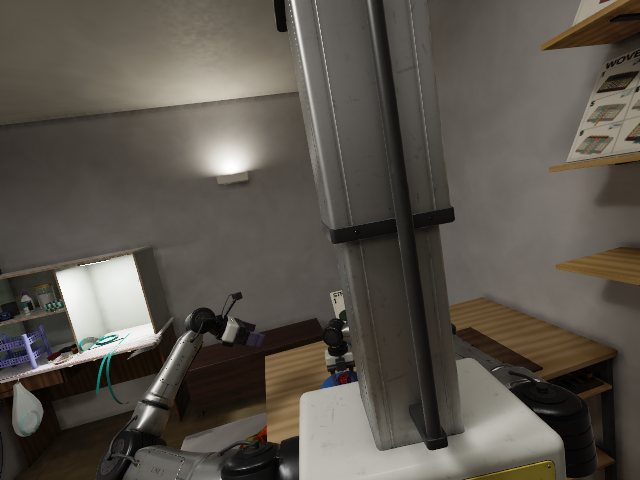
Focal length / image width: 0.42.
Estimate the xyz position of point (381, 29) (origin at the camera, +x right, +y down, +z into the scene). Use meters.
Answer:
(0.049, -0.169, 0.229)

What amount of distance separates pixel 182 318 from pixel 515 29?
2893mm

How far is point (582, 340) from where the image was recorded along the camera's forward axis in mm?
1098

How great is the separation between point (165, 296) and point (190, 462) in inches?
90.46

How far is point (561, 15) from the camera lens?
97.4cm

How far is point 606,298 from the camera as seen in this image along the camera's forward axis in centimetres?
101.7

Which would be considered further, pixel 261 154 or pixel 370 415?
pixel 261 154

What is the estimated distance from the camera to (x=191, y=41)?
1569 mm

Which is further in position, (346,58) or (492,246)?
(492,246)

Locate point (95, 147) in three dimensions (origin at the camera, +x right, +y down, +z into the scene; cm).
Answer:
(-179.2, -73.8, 227.9)

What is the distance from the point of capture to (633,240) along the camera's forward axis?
90.8 cm

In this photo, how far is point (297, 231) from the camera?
2.672 meters

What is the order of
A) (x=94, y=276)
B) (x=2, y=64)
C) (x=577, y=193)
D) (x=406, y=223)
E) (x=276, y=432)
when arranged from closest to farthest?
(x=406, y=223), (x=276, y=432), (x=577, y=193), (x=2, y=64), (x=94, y=276)

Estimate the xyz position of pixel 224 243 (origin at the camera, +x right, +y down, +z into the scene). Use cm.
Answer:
(-85.4, 3.1, 255.2)

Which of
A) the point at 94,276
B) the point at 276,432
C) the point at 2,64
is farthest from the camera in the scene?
the point at 94,276

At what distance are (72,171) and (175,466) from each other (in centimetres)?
262.3

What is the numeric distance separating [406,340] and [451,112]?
1.626m

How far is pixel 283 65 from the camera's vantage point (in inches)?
79.76

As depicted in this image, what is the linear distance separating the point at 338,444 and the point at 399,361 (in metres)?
0.139

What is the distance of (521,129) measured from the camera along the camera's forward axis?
3.933ft

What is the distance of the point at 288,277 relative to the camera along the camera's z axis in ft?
8.859

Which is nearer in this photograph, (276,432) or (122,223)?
(276,432)

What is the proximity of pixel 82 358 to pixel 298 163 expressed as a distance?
7.183 feet
